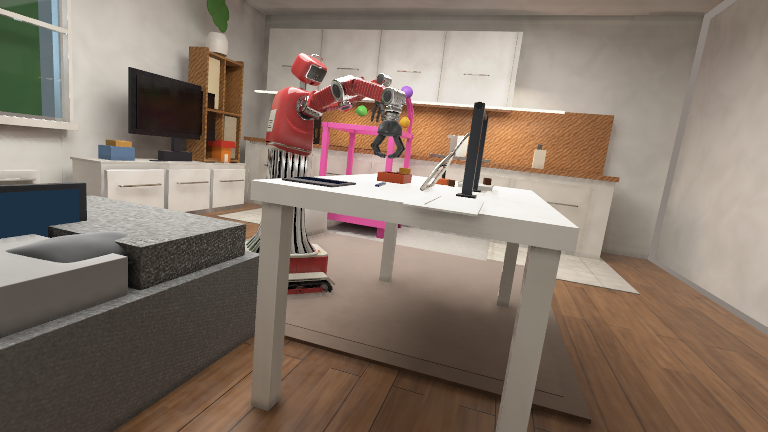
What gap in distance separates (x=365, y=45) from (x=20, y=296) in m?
4.597

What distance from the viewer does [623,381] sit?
1675mm

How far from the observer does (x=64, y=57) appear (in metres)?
3.102

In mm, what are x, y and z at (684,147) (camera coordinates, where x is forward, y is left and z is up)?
(4180, -3352, 764)

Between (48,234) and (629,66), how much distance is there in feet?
17.134

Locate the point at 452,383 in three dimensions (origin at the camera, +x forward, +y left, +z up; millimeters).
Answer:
(1487, -272, -664)

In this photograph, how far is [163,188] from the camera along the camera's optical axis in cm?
362.1

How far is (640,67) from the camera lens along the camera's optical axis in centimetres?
421.6

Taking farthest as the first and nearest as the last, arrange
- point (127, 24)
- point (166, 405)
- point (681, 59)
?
1. point (681, 59)
2. point (127, 24)
3. point (166, 405)

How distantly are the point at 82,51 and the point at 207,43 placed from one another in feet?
4.125

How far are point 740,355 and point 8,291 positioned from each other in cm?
313.9

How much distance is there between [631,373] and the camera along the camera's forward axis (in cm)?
175.3

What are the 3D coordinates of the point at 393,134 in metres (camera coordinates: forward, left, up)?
(1.445, -0.037, 0.314)

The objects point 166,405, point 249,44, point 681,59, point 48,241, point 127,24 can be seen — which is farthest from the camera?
point 249,44

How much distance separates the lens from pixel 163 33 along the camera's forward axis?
157.16 inches

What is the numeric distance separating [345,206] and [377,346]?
892 mm

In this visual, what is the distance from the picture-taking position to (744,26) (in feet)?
11.178

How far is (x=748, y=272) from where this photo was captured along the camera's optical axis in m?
2.845

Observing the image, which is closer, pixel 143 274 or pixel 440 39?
pixel 143 274

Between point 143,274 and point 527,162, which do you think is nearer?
point 143,274

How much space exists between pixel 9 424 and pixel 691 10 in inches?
224.78

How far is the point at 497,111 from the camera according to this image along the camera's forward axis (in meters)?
4.630

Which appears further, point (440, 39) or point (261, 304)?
point (440, 39)
